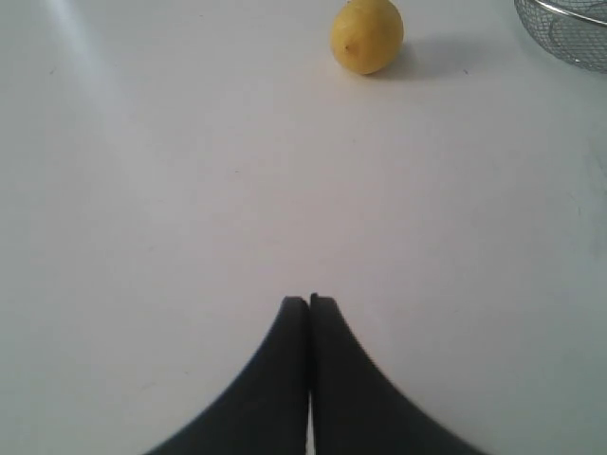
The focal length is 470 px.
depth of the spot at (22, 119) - 38.8 centimeters.
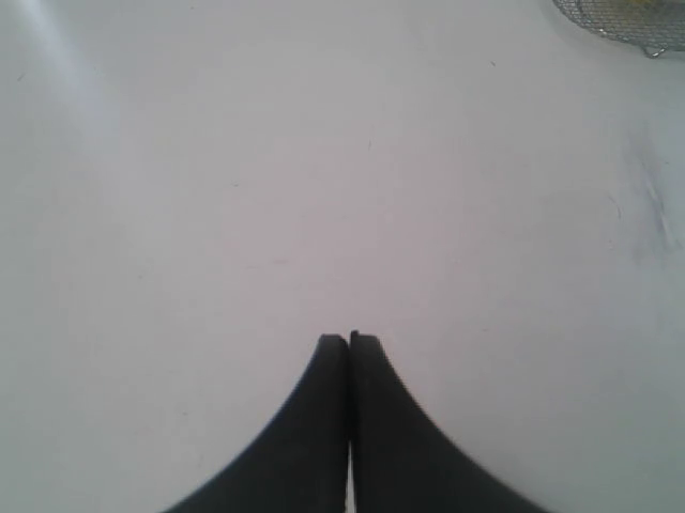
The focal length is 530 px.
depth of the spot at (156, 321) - 25.8 centimeters.
